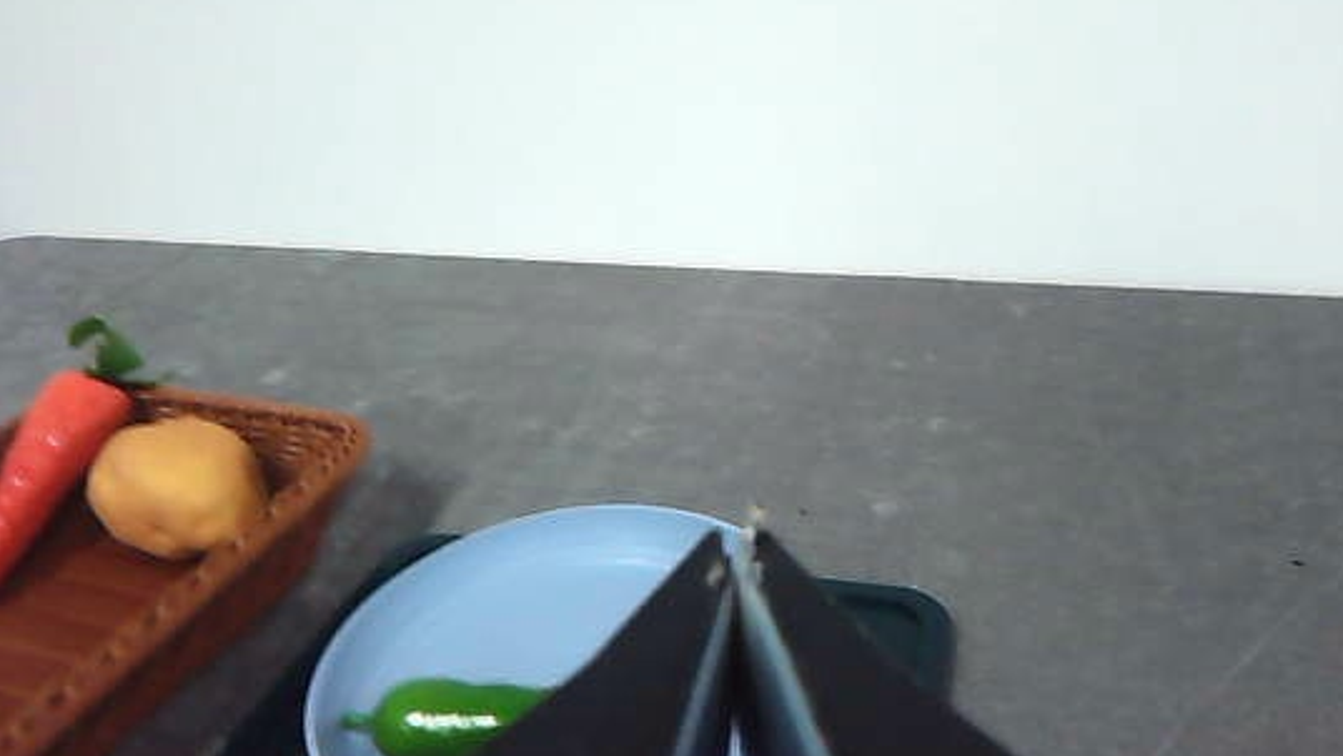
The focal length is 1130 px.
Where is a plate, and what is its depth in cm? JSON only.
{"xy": [512, 607], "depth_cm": 49.4}
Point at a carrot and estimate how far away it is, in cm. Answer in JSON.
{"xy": [78, 406], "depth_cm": 53.9}
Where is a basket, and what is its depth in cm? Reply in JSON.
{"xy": [68, 627], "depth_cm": 50.1}
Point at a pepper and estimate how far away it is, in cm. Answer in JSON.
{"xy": [429, 722], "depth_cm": 40.4}
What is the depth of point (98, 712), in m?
0.418
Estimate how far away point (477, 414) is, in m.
0.671
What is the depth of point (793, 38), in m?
0.748
